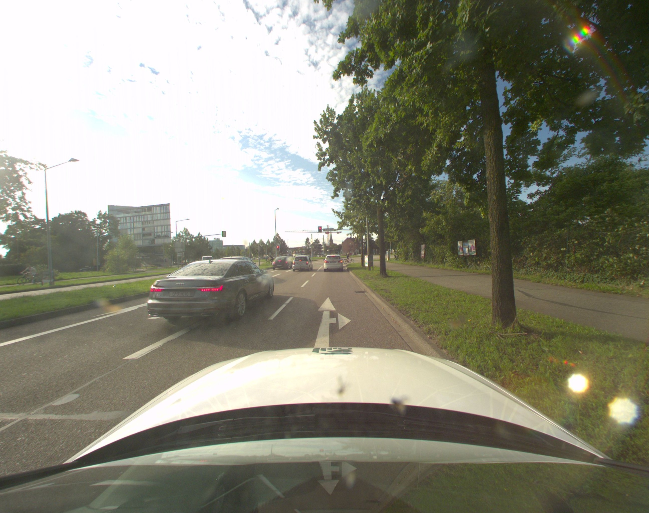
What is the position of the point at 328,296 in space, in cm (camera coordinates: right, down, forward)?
(-1, 154, 904)

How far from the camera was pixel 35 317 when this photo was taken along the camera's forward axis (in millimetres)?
6194

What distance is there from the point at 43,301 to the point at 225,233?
34008 millimetres

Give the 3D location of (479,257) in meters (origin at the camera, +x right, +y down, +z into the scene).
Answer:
(8.28, 0.13, 13.39)

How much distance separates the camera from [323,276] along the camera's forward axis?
1748cm

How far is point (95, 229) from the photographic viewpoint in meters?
61.8

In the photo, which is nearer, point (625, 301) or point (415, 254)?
point (625, 301)

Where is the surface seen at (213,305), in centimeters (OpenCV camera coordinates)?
(-236, 102, 495)

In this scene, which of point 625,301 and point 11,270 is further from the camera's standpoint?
point 11,270

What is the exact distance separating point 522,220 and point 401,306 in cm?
908

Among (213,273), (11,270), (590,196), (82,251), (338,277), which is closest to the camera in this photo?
(213,273)

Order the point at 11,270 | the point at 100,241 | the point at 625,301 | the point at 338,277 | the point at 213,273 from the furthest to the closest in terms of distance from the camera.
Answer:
the point at 100,241 > the point at 11,270 > the point at 338,277 > the point at 625,301 > the point at 213,273

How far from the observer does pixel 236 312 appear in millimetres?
5738

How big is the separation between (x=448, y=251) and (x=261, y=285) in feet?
44.3

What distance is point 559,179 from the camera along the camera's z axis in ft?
34.9

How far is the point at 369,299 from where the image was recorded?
842 centimetres

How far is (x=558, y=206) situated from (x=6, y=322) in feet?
59.0

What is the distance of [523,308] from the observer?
5.74 meters

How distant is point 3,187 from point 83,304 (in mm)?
16916

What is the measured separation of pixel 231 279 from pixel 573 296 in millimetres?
8900

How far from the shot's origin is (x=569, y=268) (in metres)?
8.43

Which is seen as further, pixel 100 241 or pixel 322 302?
pixel 100 241

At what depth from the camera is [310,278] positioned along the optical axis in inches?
645
